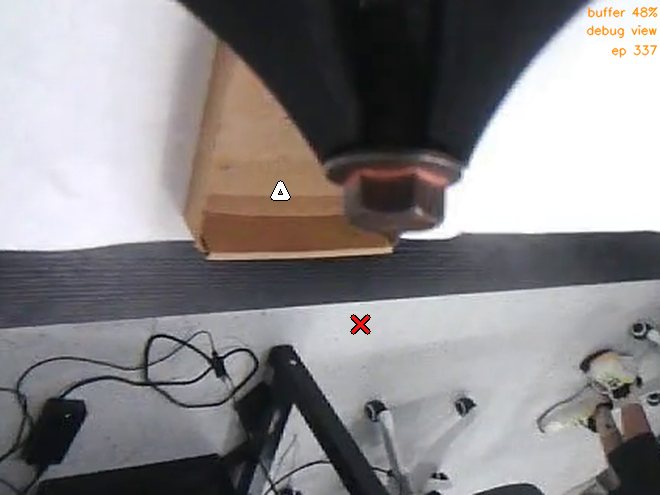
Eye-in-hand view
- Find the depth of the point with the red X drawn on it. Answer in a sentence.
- That's 185 centimeters.
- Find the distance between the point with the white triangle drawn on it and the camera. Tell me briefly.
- Approximately 55 centimeters.
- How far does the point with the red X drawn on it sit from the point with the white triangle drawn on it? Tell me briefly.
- Close to 132 centimeters.
